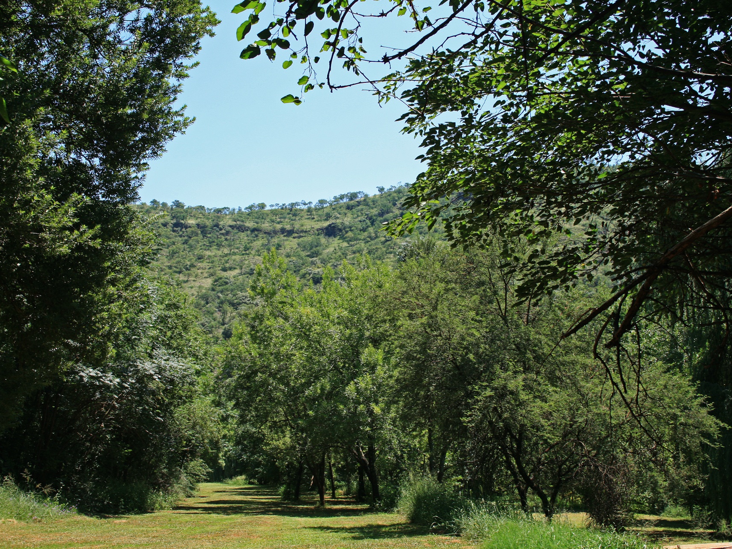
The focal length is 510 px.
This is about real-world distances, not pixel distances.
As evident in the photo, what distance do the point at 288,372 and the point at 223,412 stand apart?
39.9 feet

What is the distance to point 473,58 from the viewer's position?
5.57 metres

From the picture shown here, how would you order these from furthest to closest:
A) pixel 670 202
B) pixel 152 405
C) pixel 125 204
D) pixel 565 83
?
pixel 152 405
pixel 125 204
pixel 565 83
pixel 670 202

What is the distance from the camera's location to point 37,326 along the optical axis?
8948 millimetres

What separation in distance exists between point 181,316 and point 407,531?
50.2 ft

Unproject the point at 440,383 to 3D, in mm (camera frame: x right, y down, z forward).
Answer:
(2113, 3094, 14592)

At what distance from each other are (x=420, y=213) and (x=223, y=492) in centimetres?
4117

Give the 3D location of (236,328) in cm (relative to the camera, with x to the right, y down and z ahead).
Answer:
(-760, 317, 3022)

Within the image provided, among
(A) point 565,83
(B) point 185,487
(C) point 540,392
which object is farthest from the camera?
(B) point 185,487

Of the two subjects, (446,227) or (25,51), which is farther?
(25,51)

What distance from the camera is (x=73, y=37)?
9.53 m

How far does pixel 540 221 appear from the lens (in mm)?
6044

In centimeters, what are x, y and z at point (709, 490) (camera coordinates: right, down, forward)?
(934, 586, 1405)

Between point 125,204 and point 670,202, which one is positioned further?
point 125,204

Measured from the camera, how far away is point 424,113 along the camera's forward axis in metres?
5.47

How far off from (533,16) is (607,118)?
4.13ft

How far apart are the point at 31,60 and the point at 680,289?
11.1 metres

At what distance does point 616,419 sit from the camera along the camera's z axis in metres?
11.6

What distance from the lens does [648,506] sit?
20.8 meters

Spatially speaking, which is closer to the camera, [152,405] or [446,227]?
[446,227]

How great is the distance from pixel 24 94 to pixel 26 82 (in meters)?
0.33

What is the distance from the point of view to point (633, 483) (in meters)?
11.9

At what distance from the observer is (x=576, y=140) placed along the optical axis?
5.38 metres
